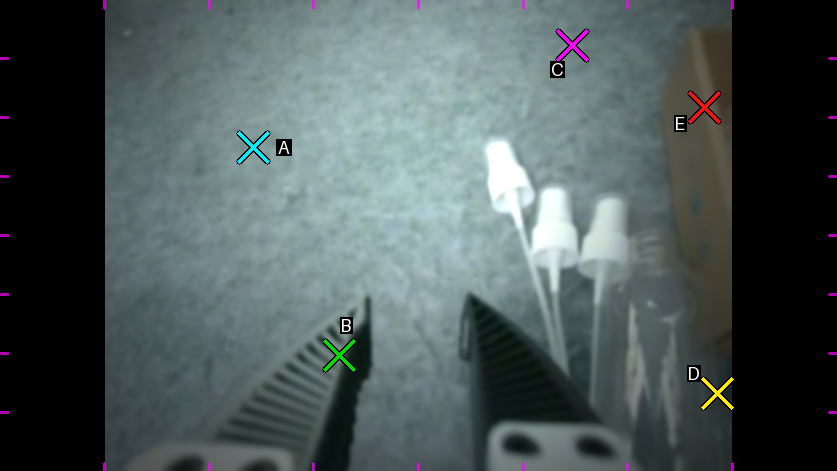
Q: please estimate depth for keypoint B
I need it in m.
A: 0.102 m.
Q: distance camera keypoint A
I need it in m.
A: 0.328 m.
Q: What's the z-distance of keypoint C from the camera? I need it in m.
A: 0.325 m.
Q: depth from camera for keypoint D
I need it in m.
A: 0.195 m.
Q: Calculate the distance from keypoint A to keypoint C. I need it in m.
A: 0.247 m.
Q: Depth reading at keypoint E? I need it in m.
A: 0.209 m.
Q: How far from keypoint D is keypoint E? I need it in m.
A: 0.131 m.
